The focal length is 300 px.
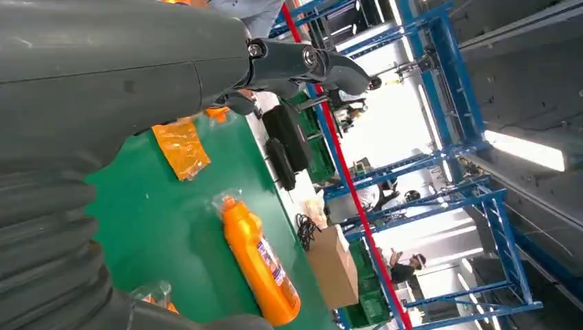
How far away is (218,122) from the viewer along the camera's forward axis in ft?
2.399
